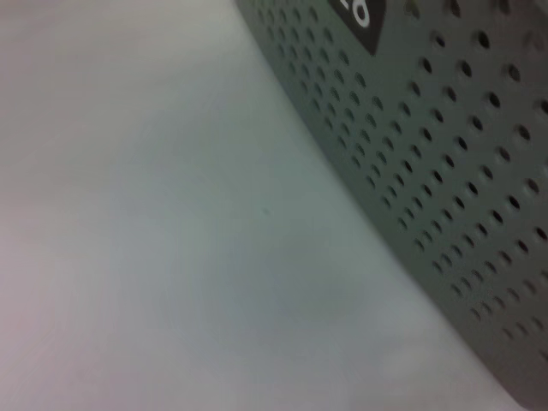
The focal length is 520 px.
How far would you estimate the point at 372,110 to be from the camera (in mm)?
171

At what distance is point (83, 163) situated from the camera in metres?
0.260

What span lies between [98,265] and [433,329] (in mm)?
153

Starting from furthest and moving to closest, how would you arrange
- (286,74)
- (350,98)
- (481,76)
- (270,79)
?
(270,79) → (286,74) → (350,98) → (481,76)

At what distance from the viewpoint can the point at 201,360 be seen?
22.5cm

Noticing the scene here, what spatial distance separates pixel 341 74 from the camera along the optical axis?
0.593 ft

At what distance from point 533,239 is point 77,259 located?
192mm

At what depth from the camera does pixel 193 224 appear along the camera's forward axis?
0.249 metres

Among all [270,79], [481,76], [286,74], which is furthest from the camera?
[270,79]

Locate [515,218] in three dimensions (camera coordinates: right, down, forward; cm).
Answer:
(6.1, 0.3, 13.4)

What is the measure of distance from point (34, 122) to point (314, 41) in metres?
0.160

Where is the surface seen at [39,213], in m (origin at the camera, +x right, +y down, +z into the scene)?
(-0.114, 0.003, 0.249)

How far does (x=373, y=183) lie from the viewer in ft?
0.676

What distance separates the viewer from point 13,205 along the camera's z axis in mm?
250

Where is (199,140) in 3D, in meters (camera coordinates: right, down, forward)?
(-0.041, -0.034, 0.266)

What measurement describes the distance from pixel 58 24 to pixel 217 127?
110 millimetres

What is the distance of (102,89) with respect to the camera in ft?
0.904

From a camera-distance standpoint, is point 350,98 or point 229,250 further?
point 229,250

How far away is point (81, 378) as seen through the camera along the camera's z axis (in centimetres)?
22.1

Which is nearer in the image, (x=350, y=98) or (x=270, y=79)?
(x=350, y=98)

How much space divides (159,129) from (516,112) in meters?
0.193

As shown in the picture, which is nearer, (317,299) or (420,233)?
(420,233)

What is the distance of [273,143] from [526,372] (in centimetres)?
15.4
